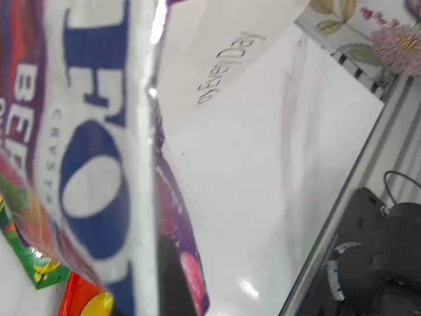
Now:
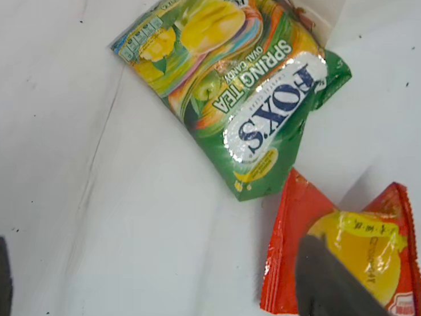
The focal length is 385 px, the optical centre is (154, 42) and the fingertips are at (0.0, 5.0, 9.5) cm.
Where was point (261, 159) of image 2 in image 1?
[55, 255]
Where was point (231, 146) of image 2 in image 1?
[33, 245]
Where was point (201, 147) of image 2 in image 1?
[10, 245]
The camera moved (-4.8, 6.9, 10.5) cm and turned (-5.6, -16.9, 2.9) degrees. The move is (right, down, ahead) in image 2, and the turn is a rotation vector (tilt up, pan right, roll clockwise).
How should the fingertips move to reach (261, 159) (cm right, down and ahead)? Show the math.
In image 1: (55, 255)
Lens distortion: small
With the camera's turn undone = (55, 255) rotated by (5.6, 16.9, -2.9) degrees = (182, 205)
Shift in x = 182 - 261 = -79 px
Pixels from centre = 182 - 154 = 28 px
Depth = (focal length * move right - pixels from centre * move ahead) / shift = (385 * (-4.8) - 28 * 10.5) / (-79) = (-1848 - 294) / (-79) = -2142 / (-79) = 27.1 cm
Right of the camera ≈ 7.5 cm
Down from the camera ≈ 7.7 cm
Offset = (right, down, depth) - fingertips = (7.5, 7.7, 27.1) - (0.0, 5.0, 9.5) = (7.5, 2.7, 17.6) cm
Between the fingers? no
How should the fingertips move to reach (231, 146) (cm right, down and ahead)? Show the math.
In image 1: (33, 245)
Lens distortion: small
With the camera's turn undone = (33, 245) rotated by (5.6, 16.9, -2.9) degrees = (161, 194)
Shift in x = 161 - 231 = -70 px
Pixels from centre = 161 - 154 = 7 px
Depth = (focal length * move right - pixels from centre * move ahead) / shift = (385 * (-4.8) - 7 * 10.5) / (-70) = (-1848 - 73.5) / (-70) = -1921.5 / (-70) = 27.4 cm
Right of the camera ≈ 5.5 cm
Down from the camera ≈ 7.0 cm
Offset = (right, down, depth) - fingertips = (5.5, 7.0, 27.4) - (0.0, 5.0, 9.5) = (5.5, 2.0, 17.9) cm
Between the fingers? no
